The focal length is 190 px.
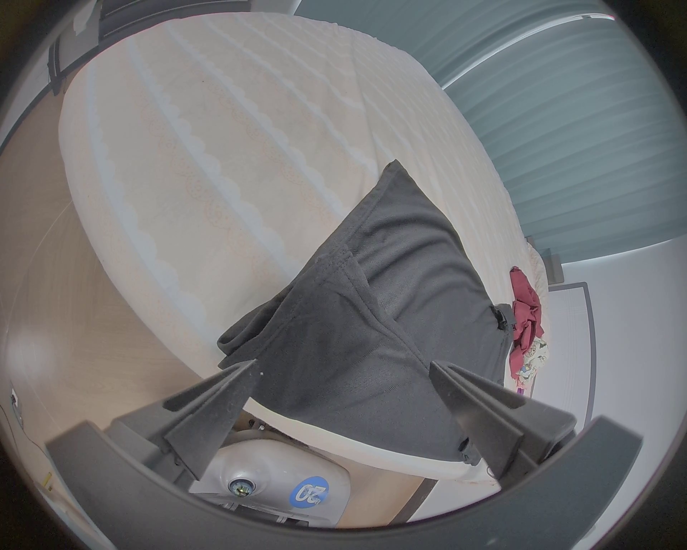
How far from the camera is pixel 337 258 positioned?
16.2cm

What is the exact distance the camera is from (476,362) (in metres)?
0.28

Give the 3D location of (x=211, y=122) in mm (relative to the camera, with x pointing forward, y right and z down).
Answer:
(123, -126, -146)

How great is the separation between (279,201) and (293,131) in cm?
9.5

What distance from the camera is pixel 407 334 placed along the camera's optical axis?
0.642 feet

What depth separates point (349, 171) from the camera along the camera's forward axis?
0.20m

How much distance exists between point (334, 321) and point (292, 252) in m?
0.07

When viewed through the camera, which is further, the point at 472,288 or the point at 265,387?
the point at 472,288

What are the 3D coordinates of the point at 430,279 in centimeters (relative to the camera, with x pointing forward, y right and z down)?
(23.6, 11.8, 0.6)

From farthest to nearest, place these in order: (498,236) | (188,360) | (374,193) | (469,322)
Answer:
(498,236)
(469,322)
(374,193)
(188,360)

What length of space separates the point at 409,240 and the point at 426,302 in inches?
3.26

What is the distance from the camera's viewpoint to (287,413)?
0.12 metres

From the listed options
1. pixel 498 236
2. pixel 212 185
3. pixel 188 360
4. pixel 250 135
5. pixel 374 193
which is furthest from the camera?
pixel 498 236

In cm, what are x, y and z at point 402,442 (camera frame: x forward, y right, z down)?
(17.1, 7.2, 20.3)

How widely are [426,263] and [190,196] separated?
0.26m

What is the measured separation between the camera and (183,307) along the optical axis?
0.10m

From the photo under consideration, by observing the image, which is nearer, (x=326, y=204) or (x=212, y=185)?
(x=212, y=185)

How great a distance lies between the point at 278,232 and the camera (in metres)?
0.15

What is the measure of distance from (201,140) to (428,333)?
32.3 centimetres

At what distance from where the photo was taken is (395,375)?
0.574ft

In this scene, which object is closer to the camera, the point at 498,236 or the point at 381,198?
the point at 381,198

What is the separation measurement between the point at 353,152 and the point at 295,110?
8.9cm

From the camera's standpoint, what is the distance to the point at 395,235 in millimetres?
210
